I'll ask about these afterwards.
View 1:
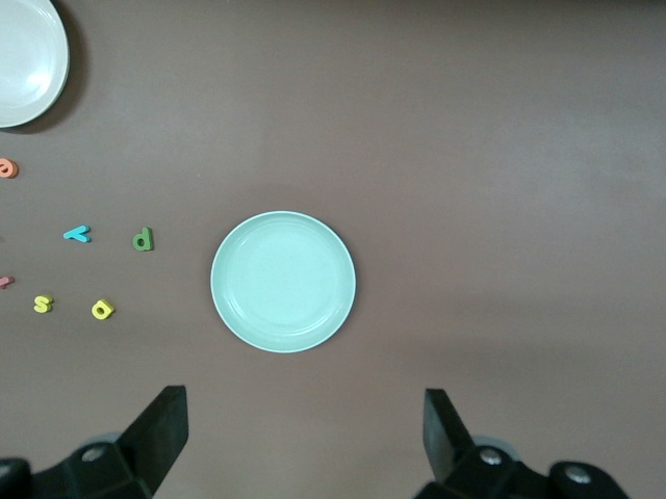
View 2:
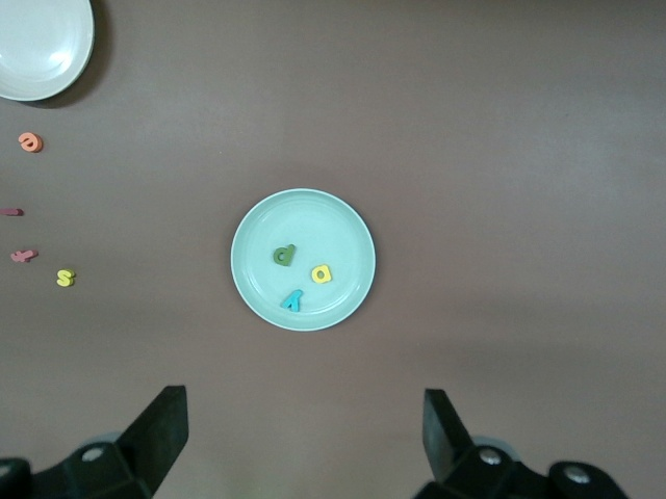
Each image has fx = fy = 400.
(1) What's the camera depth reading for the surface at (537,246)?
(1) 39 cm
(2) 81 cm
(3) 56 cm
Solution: 3
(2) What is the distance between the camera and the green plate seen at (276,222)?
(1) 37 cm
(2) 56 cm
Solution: 2
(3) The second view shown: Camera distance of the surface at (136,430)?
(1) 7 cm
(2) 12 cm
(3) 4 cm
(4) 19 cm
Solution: 2
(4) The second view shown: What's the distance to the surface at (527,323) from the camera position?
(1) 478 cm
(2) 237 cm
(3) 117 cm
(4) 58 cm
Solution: 4
